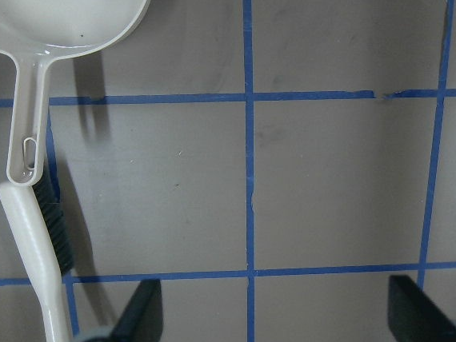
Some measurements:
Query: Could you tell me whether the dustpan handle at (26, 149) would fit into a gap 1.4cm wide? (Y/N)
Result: N
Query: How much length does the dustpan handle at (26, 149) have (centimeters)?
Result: 12.9cm
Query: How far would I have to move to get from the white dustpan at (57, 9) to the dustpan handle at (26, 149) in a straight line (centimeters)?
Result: 16.3cm
